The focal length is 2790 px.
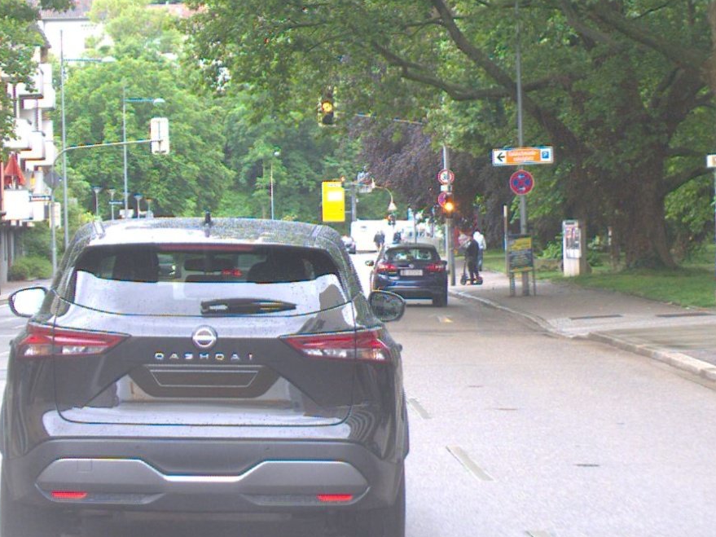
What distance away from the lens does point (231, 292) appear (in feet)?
37.8

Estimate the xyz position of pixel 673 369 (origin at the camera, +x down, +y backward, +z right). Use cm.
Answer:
(110, -3069, 346)

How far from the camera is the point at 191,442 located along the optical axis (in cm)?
1147

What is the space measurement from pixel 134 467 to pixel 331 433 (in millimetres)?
819

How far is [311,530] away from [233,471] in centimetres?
58

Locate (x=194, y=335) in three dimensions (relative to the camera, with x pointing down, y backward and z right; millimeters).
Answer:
(275, -11500, -675)

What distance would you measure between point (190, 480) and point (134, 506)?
0.94 ft

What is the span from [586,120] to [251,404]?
67044mm

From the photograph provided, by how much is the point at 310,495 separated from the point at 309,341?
0.63 meters

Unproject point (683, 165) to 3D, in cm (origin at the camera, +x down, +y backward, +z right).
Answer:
(-288, -7892, 917)

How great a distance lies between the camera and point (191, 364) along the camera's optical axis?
11423 mm

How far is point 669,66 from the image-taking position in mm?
67508

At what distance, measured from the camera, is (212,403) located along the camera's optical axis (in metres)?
11.5

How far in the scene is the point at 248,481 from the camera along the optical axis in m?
11.5

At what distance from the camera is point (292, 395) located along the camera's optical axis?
11492mm

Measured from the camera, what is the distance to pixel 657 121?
79175mm

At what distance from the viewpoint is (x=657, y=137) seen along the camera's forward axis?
6841cm
